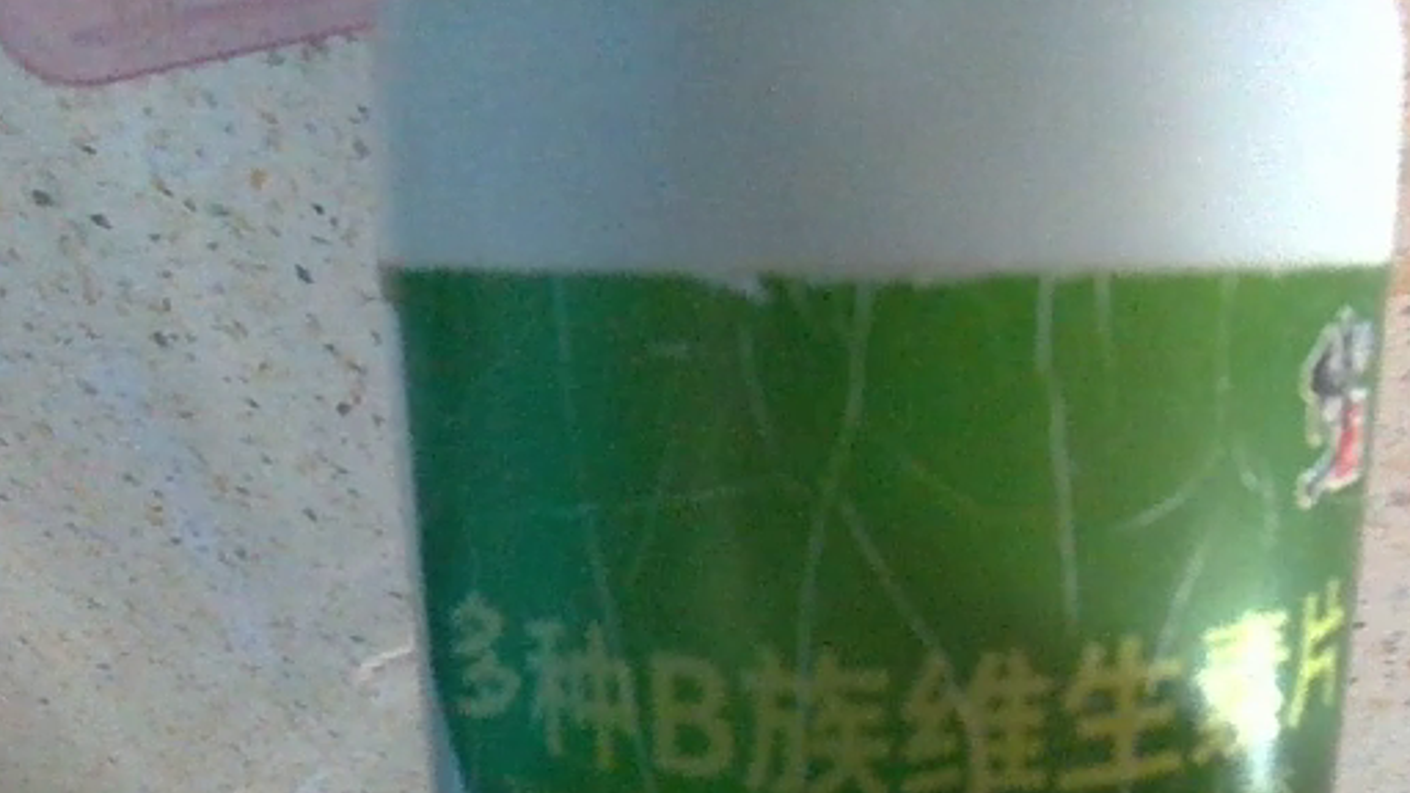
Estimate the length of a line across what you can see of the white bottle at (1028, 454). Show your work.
Actual span ≈ 4.9 cm
Opposite edges: (411, 454), (1367, 454)
Apparent span = 1367 − 411 = 956 px
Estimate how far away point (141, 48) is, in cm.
14.1
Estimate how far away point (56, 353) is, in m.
0.198
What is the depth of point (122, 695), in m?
0.300
